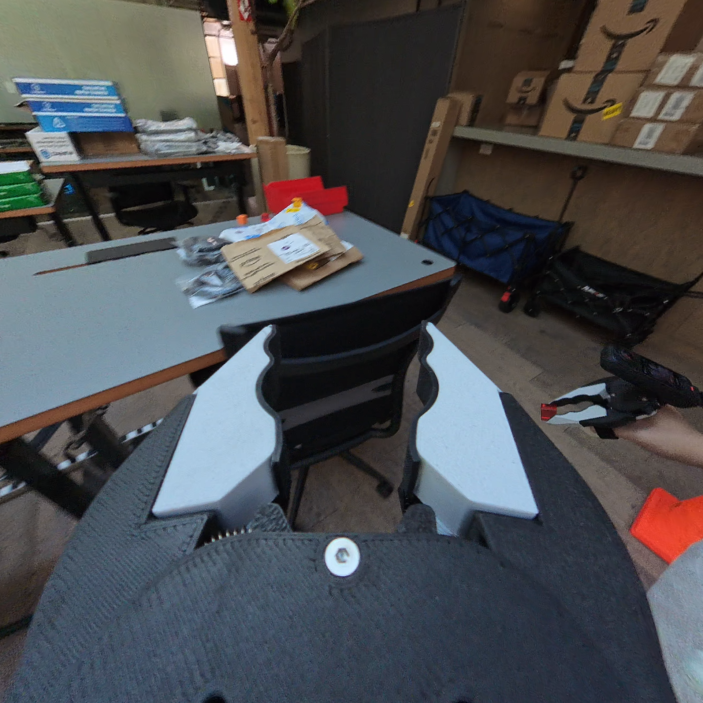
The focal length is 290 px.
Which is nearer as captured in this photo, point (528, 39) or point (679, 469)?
point (679, 469)

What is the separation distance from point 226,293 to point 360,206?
3.54 metres

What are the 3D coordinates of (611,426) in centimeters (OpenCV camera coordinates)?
(40.0, 11.5, 45.4)

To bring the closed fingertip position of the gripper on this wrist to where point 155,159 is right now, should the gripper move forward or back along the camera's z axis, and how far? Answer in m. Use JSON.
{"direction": "forward", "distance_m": 1.676}

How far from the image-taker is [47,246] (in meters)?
2.99

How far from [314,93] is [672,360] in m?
4.70

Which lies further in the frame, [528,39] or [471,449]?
[528,39]

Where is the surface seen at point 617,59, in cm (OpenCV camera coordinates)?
(147.7, -161.7, 163.5)

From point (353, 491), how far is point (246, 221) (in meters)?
1.18

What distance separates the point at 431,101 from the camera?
8.272ft

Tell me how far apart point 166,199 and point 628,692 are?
346.5 centimetres

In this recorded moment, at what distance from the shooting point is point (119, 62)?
10.058ft

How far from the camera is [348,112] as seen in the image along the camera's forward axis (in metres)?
3.38

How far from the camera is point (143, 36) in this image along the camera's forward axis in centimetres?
305.7

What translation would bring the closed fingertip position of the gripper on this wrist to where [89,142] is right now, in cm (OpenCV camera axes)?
(-162.3, -127.8, 167.3)

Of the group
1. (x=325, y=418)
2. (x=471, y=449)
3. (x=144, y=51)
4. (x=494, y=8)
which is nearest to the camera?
(x=471, y=449)

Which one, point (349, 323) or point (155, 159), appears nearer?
point (349, 323)

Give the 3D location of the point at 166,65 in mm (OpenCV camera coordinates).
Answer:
(-2045, -3164, 3265)

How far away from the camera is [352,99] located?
128.29 inches

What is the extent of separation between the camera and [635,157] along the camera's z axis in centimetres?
163.2

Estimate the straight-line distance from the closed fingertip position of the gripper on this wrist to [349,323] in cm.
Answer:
36.9

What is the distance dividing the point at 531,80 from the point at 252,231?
2.89m

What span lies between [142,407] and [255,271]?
123.3 cm

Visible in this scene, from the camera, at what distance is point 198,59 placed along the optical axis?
3.38 m

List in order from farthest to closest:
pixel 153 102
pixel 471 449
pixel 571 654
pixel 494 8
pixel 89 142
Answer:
1. pixel 494 8
2. pixel 153 102
3. pixel 89 142
4. pixel 471 449
5. pixel 571 654

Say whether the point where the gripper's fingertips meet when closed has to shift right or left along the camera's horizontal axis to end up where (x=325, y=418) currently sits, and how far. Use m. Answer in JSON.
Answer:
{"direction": "left", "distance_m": 0.076}

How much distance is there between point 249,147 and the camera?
2.27m
